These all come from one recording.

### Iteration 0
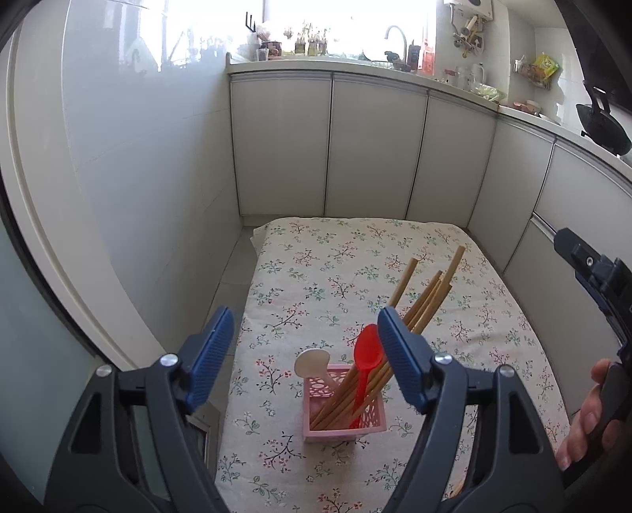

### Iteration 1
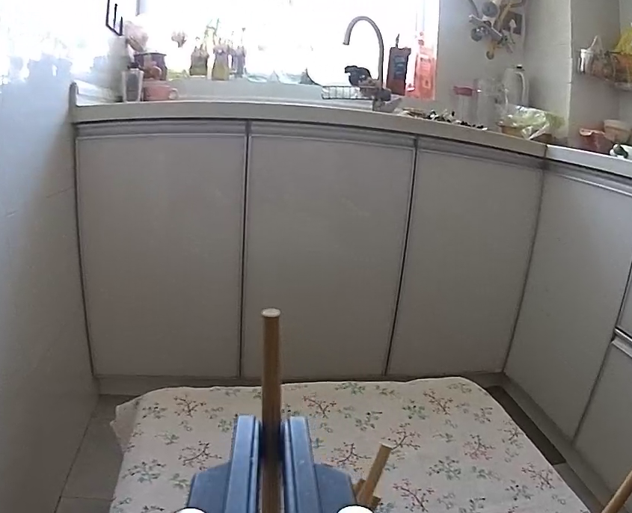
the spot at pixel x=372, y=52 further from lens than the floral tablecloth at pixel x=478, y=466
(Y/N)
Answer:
Y.
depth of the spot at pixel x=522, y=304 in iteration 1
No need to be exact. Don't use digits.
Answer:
One hundred twenty-one centimetres.
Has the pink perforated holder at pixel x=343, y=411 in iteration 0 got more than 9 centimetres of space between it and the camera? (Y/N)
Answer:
Y.
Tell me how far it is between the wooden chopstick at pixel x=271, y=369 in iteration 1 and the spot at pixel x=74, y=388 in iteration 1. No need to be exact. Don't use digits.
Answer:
Ninety-eight centimetres.
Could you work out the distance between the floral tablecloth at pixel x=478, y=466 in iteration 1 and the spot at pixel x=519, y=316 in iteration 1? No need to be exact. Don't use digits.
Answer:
Seventy-seven centimetres.
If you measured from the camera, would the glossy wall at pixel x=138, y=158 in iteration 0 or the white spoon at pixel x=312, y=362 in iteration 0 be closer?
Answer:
The white spoon.
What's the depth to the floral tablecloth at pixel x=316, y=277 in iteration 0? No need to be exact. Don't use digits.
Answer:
Forty-six centimetres.
